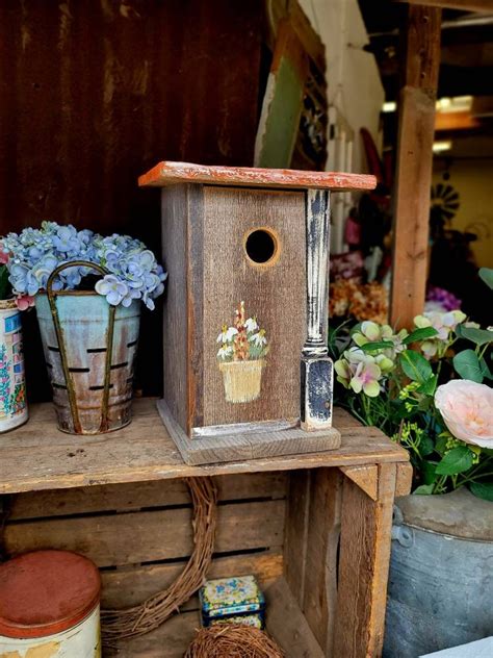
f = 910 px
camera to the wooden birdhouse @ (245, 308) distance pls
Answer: 96.3 cm
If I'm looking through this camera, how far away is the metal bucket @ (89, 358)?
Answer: 98.5 cm
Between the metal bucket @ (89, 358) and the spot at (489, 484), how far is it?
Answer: 50.6 cm
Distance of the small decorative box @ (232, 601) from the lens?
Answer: 122.2 cm
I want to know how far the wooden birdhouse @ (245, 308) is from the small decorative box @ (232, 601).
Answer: 46.6 cm
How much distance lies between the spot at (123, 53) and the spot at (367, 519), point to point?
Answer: 63.8 cm
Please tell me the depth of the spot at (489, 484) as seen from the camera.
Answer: 110.7 cm
